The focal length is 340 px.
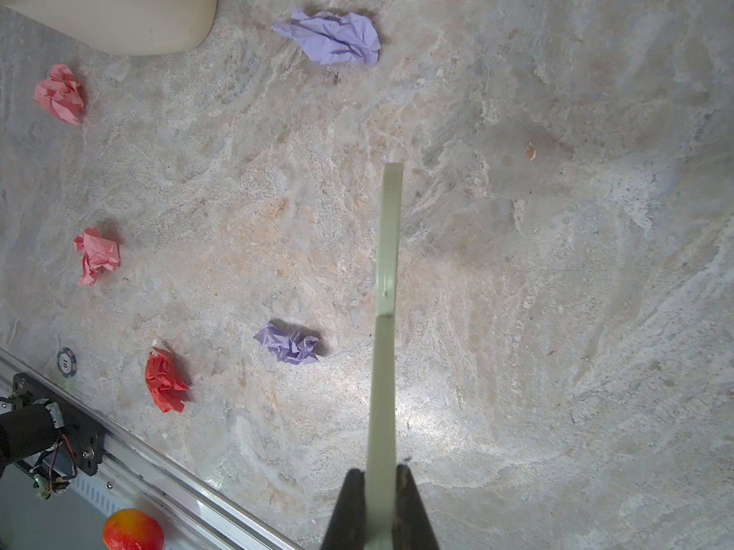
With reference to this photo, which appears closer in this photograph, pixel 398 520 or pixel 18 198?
pixel 398 520

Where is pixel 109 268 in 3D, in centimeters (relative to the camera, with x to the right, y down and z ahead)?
(-32.1, -0.6, 42.7)

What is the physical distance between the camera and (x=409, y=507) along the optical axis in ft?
0.24

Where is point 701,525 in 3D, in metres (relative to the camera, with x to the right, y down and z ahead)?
(0.232, 0.162, 0.223)

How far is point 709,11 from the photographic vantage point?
21.9 cm

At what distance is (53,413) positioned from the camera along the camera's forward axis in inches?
18.53

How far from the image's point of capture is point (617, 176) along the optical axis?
238mm

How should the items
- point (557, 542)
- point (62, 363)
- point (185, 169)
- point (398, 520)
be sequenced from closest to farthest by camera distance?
1. point (398, 520)
2. point (557, 542)
3. point (185, 169)
4. point (62, 363)

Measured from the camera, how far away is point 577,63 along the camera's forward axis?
24.5cm

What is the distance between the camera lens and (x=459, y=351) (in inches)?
11.06

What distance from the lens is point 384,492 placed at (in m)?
0.08

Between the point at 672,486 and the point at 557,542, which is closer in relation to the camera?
the point at 672,486

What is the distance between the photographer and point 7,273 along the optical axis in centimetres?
52.9

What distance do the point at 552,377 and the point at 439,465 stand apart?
11.9cm

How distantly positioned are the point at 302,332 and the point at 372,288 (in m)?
0.09

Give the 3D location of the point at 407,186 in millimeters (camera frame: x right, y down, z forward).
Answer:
(34, -68, 293)

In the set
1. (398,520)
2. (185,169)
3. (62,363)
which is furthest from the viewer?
(62,363)

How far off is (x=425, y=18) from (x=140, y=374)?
1.571ft

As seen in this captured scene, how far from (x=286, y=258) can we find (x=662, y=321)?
1.008ft

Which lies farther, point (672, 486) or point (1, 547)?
point (1, 547)

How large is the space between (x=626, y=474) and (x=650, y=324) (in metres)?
0.10

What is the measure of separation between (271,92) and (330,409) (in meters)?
0.29

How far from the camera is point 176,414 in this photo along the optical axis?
407 mm
